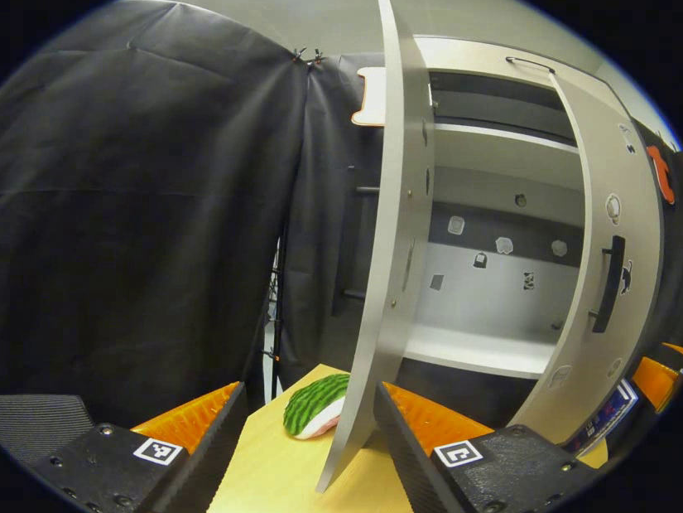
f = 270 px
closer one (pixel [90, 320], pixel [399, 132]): Pixel [399, 132]
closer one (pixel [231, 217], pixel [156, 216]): Pixel [156, 216]
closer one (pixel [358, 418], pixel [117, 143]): Pixel [358, 418]
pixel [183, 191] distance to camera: 47.2 cm
